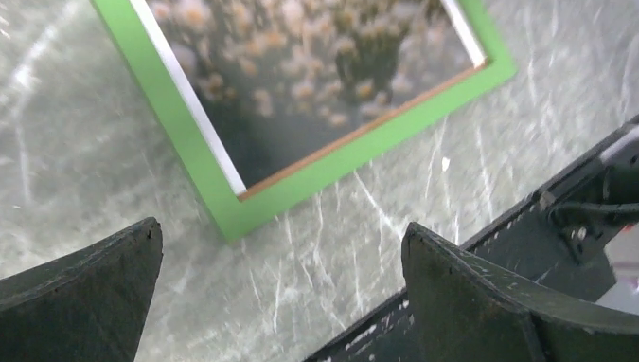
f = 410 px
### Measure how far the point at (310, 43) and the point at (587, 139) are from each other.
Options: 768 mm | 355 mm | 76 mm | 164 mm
355 mm

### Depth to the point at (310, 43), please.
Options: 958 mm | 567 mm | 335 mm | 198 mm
335 mm

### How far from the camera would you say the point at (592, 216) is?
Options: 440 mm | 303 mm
440 mm

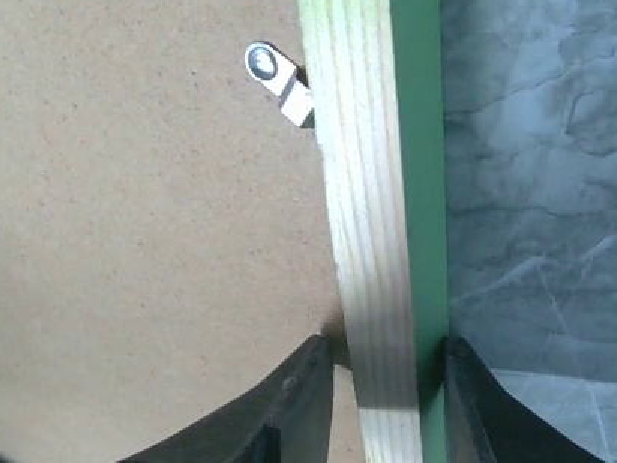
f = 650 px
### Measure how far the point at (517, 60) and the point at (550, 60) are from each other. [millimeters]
5 mm

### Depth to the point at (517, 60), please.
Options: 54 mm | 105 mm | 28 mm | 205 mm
105 mm

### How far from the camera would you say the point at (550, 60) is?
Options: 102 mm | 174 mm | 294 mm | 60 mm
102 mm

